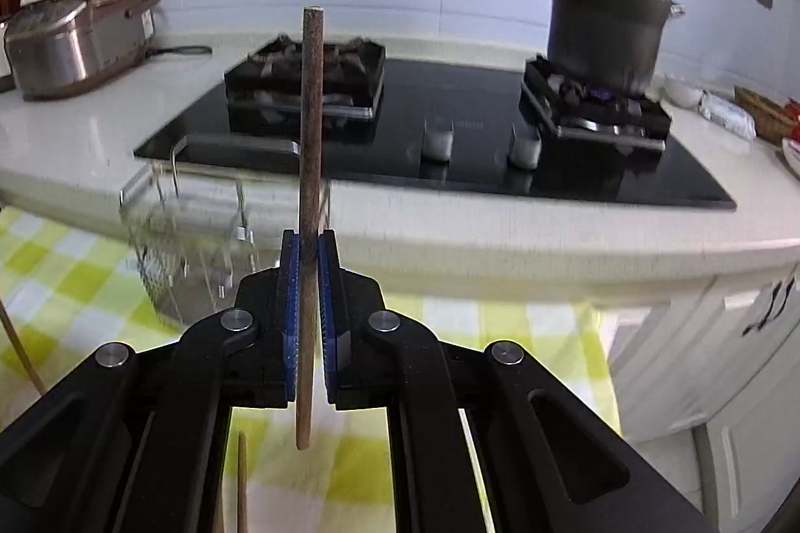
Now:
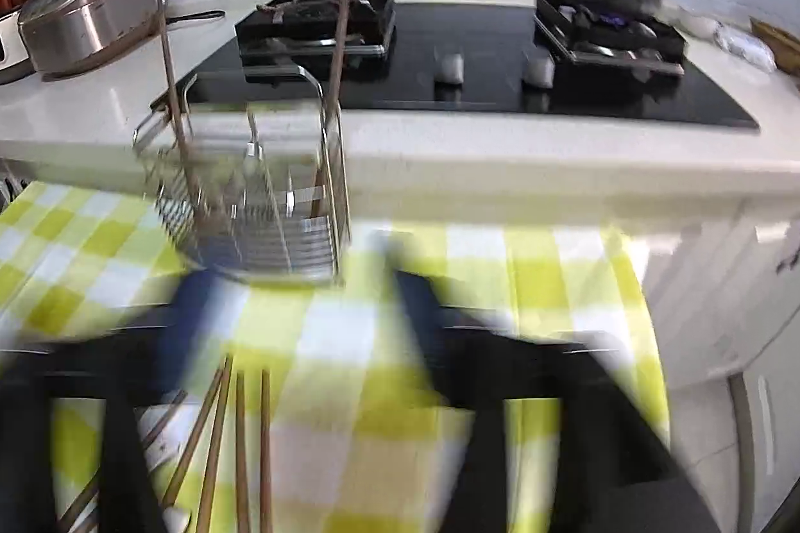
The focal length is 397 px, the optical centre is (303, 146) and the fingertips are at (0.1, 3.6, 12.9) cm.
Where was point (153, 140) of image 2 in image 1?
[139, 203]
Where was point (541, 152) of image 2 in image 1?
[520, 237]
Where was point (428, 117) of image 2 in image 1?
[413, 194]
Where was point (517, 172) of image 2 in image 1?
[497, 255]
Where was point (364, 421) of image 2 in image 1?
[336, 485]
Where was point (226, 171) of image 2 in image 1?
[211, 244]
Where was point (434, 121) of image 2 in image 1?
[418, 199]
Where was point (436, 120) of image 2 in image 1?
[421, 198]
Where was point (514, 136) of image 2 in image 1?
[495, 219]
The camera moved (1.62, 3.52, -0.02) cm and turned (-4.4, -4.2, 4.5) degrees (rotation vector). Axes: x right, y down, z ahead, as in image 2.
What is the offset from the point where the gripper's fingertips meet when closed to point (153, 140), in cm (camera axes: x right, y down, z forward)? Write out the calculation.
In image 1: (139, 203)
Lens distortion: too large to triangulate
Depth ≈ 30.2 cm
Right of the camera ≈ -12.1 cm
Down from the camera ≈ -0.5 cm
Offset = (right, down, depth) − fingertips = (-12.1, -0.5, 30.2) − (0.1, 3.6, 12.9) = (-12.2, -4.1, 17.3) cm
Between the fingers? no
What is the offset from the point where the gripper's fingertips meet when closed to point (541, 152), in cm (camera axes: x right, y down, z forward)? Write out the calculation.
In image 1: (520, 237)
Lens distortion: too large to triangulate
Depth ≈ 28.8 cm
Right of the camera ≈ 19.8 cm
Down from the camera ≈ 0.5 cm
Offset = (right, down, depth) − fingertips = (19.8, 0.5, 28.8) − (0.1, 3.6, 12.9) = (19.7, -3.1, 15.9) cm
Between the fingers? no
